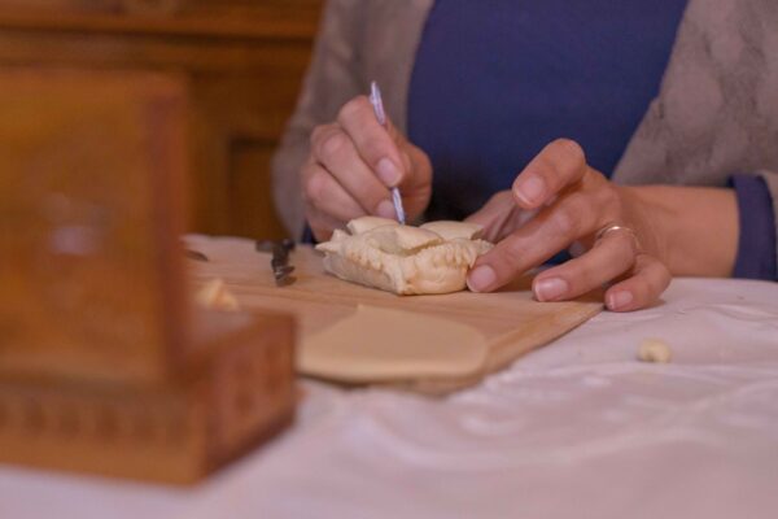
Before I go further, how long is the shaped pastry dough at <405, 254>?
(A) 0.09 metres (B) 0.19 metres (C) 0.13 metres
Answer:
(A) 0.09 metres
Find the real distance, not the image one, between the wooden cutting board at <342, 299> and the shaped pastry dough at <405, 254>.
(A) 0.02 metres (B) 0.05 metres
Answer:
(B) 0.05 metres
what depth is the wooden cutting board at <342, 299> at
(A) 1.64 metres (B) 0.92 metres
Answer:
(B) 0.92 metres
